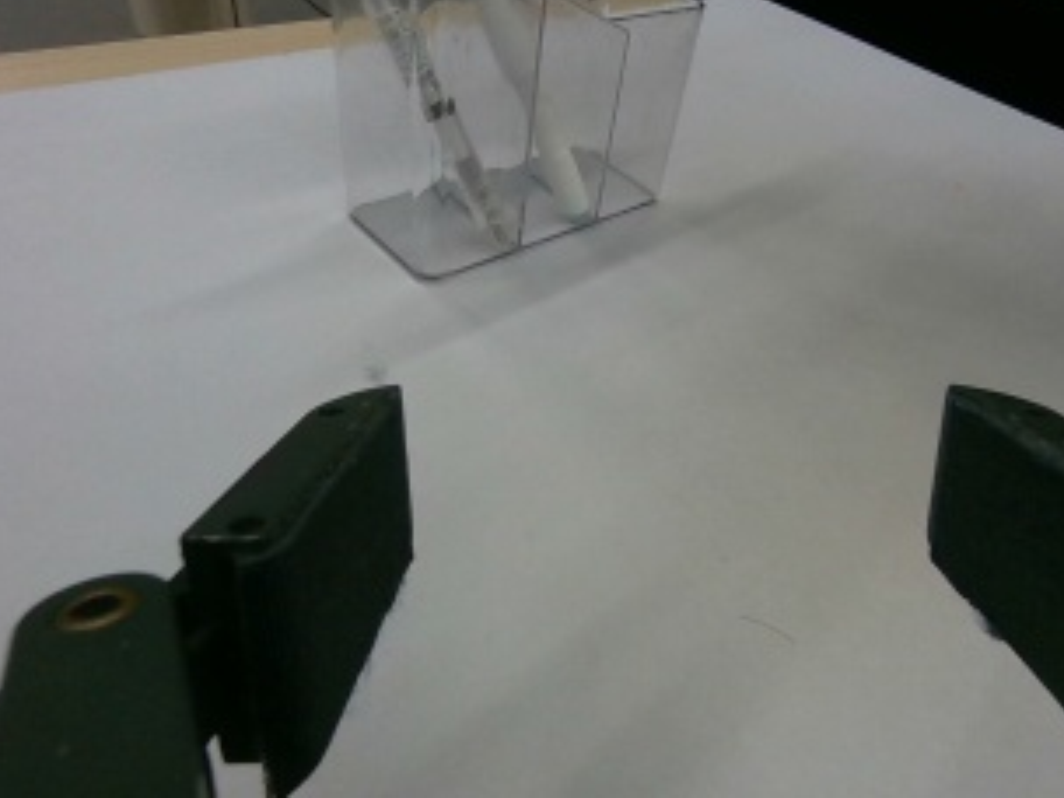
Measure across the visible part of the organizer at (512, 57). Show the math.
Physical size ≈ 13.2 cm
Edge pixels: (341, 119), (677, 119)
Size in pixels = 677 - 341 = 336 px
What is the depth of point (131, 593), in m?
0.06
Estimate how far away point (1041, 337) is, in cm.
31.4
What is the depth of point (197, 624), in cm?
6.6
